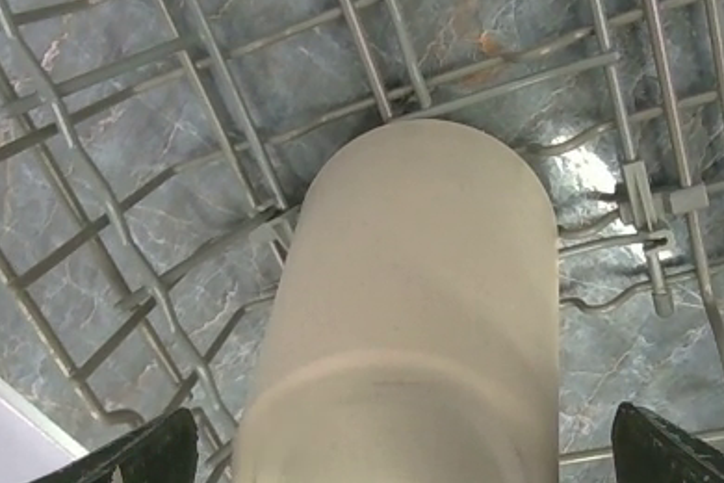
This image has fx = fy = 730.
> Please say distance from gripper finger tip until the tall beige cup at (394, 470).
Approximately 0.023 meters.
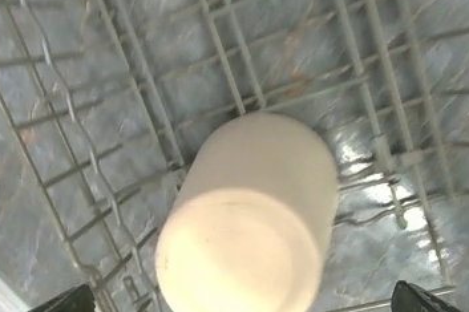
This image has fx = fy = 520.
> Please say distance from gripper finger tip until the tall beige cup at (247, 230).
Approximately 0.036 meters.
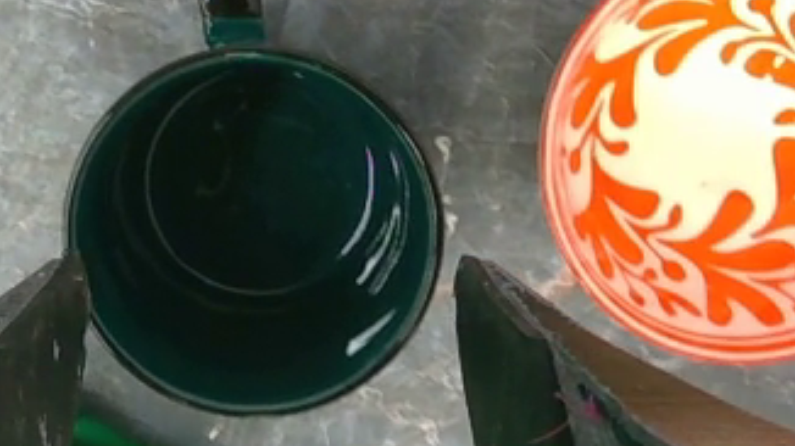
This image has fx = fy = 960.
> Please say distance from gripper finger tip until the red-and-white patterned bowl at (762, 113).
Approximately 0.205 meters.
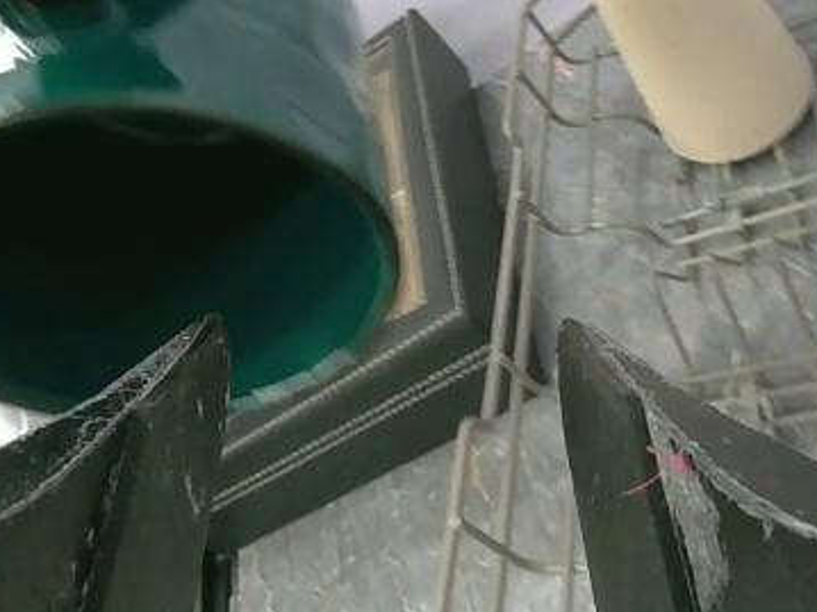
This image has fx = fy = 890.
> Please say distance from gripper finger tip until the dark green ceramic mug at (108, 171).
Approximately 0.092 meters.
